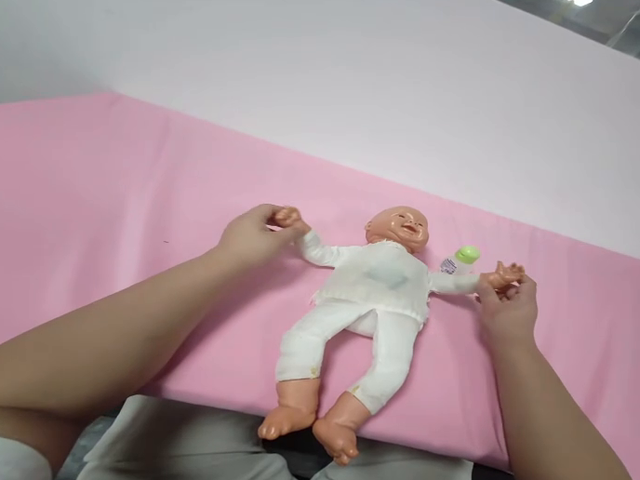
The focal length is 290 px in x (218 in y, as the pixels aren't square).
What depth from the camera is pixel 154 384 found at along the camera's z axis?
1.058ft

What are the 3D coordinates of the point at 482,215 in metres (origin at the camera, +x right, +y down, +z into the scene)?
(0.476, -0.097, 0.791)

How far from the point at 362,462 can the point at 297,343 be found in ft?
1.050

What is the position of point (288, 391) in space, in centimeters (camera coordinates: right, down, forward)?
(-3.4, 20.8, 29.3)

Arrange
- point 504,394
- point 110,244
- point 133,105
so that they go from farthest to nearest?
point 133,105
point 110,244
point 504,394

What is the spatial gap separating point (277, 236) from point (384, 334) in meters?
0.220

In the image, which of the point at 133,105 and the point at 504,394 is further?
the point at 133,105

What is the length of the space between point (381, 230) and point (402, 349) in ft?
0.849

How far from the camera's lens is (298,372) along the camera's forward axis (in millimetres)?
302

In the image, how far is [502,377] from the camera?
0.317m

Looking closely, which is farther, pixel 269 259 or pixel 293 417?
pixel 269 259

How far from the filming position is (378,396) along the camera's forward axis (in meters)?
0.278

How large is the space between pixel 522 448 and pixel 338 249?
43.8 cm

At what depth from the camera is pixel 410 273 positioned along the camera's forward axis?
0.432 meters

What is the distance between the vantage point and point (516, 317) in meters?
0.341

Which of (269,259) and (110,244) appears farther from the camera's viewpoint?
(110,244)

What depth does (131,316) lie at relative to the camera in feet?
1.033

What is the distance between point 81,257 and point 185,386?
0.934 feet

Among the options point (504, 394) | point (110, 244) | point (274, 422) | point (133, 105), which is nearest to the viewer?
point (274, 422)

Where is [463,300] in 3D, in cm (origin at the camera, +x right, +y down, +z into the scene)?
(25.2, 14.1, 46.4)

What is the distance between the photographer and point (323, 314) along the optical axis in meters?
0.354

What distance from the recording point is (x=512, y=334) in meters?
0.330

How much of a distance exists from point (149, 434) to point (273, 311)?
250 mm
